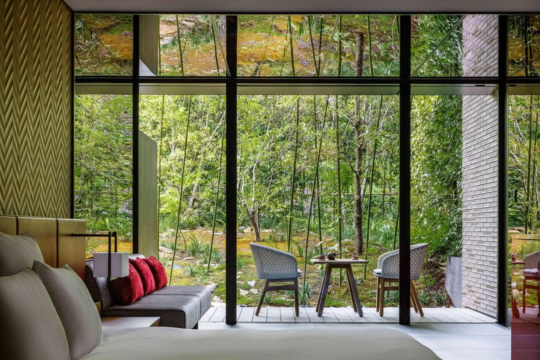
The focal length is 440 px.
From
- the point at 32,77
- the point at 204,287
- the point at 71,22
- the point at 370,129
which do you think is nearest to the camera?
the point at 32,77

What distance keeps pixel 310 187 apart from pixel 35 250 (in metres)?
3.81

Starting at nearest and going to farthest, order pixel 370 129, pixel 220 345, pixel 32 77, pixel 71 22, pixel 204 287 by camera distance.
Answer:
pixel 220 345, pixel 32 77, pixel 71 22, pixel 204 287, pixel 370 129

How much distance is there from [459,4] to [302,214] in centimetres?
310

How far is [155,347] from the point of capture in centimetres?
203

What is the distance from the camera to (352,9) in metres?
3.52

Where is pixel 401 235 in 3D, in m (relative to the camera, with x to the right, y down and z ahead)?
(1.49, 0.63, 5.02)

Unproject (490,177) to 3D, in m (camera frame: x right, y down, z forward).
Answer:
(2.58, -0.03, 5.17)

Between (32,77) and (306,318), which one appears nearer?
(32,77)

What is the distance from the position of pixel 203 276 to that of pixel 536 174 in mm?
4180

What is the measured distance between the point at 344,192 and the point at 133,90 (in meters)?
2.83

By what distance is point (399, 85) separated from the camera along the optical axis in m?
5.09

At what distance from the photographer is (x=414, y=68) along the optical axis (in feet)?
16.6

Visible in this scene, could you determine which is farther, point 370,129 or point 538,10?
point 370,129

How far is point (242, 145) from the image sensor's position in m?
5.83

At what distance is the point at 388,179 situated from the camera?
18.3 feet

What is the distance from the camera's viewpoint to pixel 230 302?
4.92m

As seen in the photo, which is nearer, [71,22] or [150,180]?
[71,22]

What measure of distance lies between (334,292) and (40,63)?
13.4ft

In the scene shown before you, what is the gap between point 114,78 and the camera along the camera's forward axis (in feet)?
16.6

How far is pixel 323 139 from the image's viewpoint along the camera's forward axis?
224 inches

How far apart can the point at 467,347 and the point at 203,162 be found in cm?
374

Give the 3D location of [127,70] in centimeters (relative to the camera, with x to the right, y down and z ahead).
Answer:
(-161, -124, 499)
